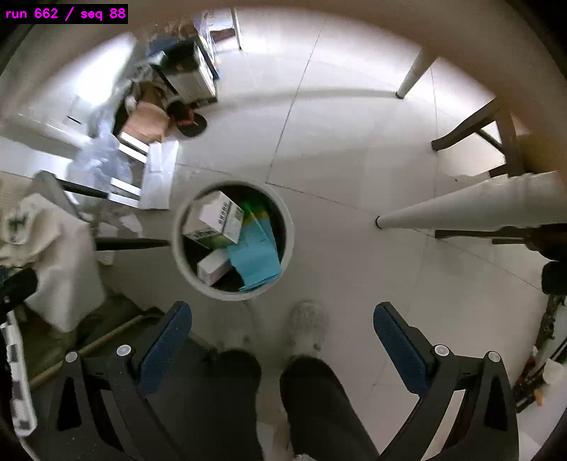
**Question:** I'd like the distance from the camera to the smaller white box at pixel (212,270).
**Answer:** 0.417 m

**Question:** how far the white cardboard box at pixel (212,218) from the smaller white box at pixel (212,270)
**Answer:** 0.107 m

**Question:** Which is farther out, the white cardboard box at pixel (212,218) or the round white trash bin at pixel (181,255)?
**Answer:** The round white trash bin

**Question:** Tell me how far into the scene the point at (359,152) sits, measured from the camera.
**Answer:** 0.666 m

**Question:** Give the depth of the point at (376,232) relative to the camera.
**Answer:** 0.664 m

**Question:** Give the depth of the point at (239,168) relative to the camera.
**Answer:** 0.692 m

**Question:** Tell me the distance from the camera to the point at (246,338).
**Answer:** 0.688 m

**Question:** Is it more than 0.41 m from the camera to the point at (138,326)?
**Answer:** Yes

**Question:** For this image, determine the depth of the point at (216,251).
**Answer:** 0.442 m

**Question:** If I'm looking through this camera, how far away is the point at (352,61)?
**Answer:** 0.662 m

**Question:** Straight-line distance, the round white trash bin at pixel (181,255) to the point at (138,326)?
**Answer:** 0.403 m

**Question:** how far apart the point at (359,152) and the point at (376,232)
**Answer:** 0.276 m

